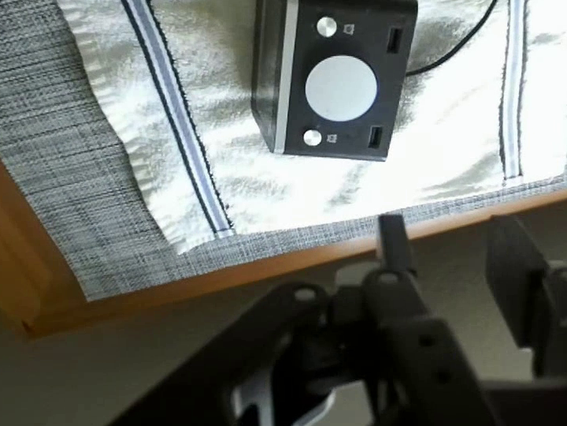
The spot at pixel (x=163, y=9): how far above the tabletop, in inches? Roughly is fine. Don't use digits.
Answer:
Zero inches.
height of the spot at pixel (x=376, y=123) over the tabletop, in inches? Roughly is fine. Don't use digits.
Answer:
Three inches.
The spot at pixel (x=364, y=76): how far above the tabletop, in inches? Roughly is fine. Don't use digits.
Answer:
Three inches.
